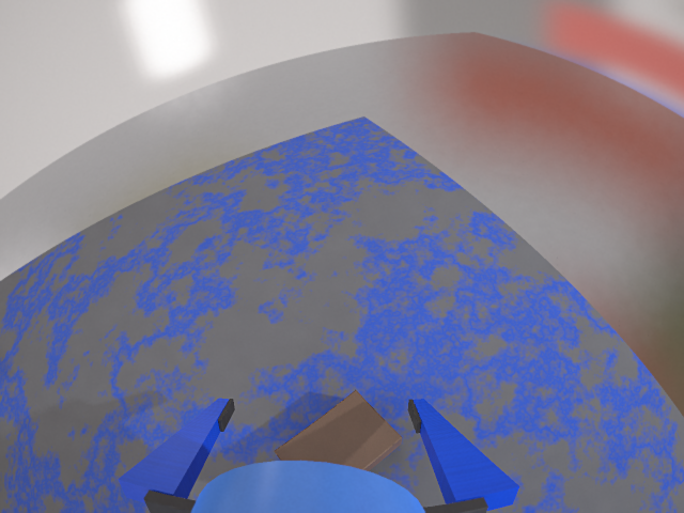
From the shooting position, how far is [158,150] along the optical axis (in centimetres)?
236.7

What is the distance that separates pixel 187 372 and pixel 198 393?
0.074 ft

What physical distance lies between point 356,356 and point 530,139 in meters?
2.065

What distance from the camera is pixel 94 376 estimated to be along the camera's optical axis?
23.0cm

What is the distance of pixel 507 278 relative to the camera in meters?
0.252

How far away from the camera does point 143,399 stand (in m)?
0.215

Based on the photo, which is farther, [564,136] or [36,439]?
[564,136]

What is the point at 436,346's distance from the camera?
22.2 cm

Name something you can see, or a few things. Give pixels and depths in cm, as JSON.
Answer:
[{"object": "box", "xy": [344, 437], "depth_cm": 16.7}]

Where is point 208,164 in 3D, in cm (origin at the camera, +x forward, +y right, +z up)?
(198.5, -86.9, 60.4)

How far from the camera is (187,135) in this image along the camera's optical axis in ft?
8.067

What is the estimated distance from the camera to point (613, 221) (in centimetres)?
118.7

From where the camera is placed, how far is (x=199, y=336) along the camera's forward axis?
253mm

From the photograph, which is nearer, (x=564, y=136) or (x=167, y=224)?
(x=167, y=224)

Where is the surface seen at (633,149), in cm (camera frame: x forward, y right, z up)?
(160.9, 205.9, 75.9)

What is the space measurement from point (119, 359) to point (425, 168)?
1.259ft

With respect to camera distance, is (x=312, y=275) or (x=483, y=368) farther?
(x=312, y=275)

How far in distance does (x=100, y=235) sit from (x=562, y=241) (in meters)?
1.476
